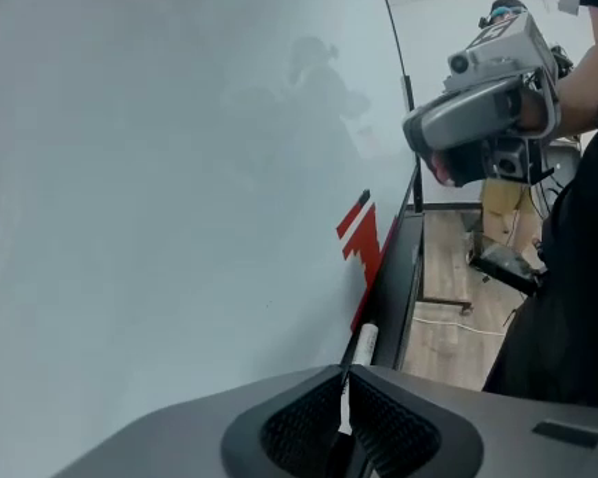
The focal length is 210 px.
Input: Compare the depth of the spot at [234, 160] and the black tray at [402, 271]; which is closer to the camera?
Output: spot at [234, 160]
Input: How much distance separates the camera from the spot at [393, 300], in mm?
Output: 190
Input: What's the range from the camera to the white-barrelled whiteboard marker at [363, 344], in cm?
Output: 15
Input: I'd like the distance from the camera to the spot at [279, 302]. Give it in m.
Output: 0.11
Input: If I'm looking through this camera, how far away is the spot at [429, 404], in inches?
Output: 2
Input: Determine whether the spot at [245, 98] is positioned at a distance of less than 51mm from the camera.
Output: no
